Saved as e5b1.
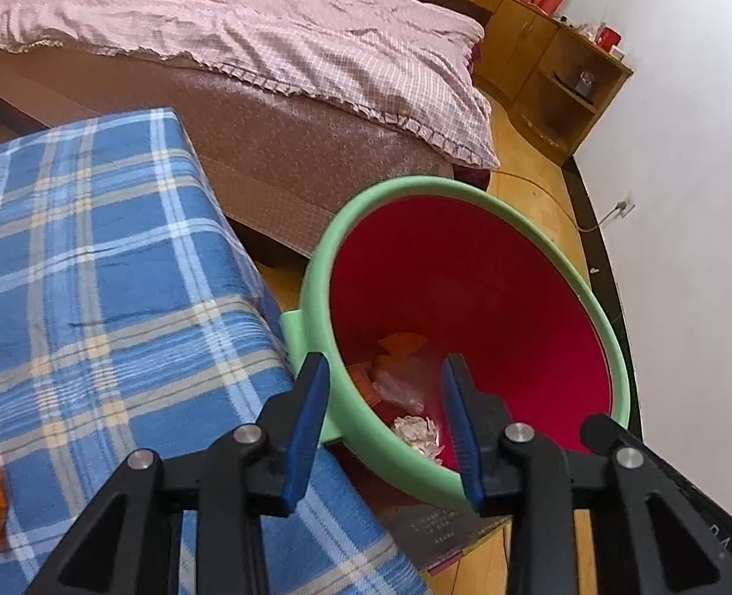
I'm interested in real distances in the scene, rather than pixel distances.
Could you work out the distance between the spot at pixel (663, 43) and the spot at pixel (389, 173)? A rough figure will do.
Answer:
approx. 1935 millimeters
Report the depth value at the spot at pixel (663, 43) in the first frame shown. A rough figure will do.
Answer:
approx. 1128 millimeters
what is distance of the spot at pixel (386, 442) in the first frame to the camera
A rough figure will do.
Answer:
approx. 161 millimeters
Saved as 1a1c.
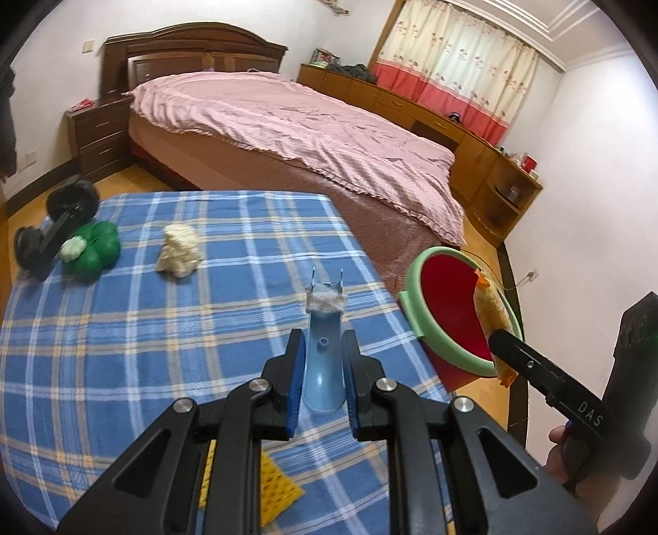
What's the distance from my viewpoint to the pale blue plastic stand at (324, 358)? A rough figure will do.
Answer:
approx. 115 millimeters
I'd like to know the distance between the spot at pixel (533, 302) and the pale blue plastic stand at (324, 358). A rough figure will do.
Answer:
approx. 1708 millimeters
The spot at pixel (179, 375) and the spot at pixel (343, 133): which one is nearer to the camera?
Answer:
the spot at pixel (179, 375)
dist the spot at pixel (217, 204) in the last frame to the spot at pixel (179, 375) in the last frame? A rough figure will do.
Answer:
approx. 275 millimeters
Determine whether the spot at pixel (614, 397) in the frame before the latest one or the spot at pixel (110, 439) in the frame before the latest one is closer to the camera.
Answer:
the spot at pixel (110, 439) in the frame before the latest one
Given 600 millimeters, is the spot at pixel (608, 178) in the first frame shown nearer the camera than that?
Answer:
no
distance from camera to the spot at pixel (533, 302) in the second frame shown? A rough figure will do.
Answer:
approx. 1196 millimeters
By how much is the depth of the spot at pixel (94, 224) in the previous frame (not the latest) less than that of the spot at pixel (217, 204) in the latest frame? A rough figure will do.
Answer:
175 millimeters
